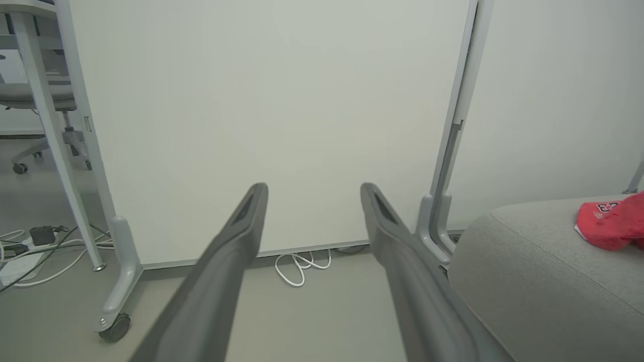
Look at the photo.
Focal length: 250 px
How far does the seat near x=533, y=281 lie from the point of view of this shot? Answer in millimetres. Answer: ~428 millimetres
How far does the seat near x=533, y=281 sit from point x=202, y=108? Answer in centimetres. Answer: ~78.7 centimetres
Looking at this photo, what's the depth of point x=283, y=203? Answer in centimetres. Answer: ~74.7 centimetres
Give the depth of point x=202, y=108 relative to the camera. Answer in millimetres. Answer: ~603 millimetres
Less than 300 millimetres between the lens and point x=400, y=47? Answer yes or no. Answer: no
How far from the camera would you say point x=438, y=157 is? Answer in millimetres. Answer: ~816 millimetres
